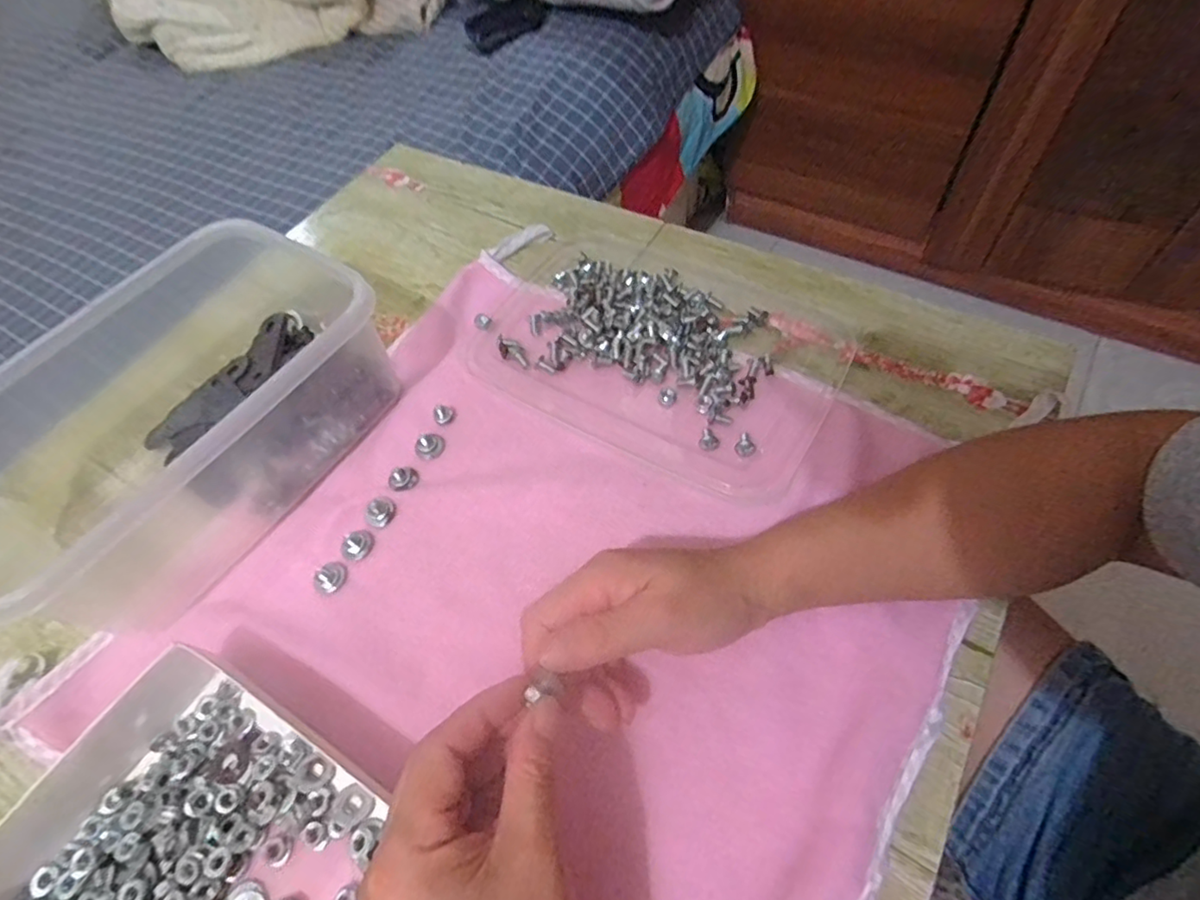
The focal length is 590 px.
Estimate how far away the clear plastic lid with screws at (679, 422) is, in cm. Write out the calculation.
Opposite edges: (468, 340), (806, 457)
True span ≈ 24.6 cm
Apparent span = √((806 − 468)² + (457 − 340)²) = 358 px
Depth = focal length × true span / apparent span = 590 × 24.6 / 358 = 40.5 cm
